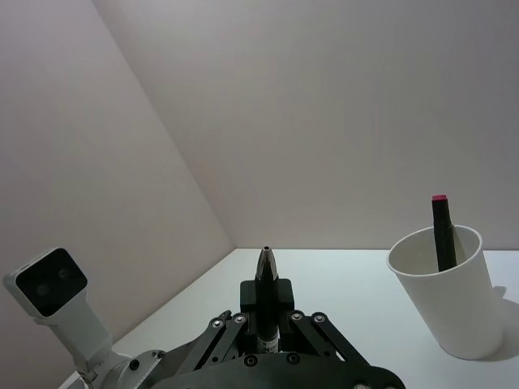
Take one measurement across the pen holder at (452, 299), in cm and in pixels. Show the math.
Real span ≈ 13.1 cm
Edge pixels: (428, 227), (461, 357)
Span in pixels = √((461 - 428)² + (357 - 227)²) = 134 px
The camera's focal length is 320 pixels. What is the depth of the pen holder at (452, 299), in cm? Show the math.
Depth = focal length · real span / span in pixels = 320 · 13.1 / 134 = 31.3 cm
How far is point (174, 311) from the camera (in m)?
0.75
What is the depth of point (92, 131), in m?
0.75
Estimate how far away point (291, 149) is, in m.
0.61
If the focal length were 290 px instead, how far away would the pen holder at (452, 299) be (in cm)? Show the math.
Depth = focal length · real span / span in pixels = 290 · 13.1 / 134 = 28.4 cm
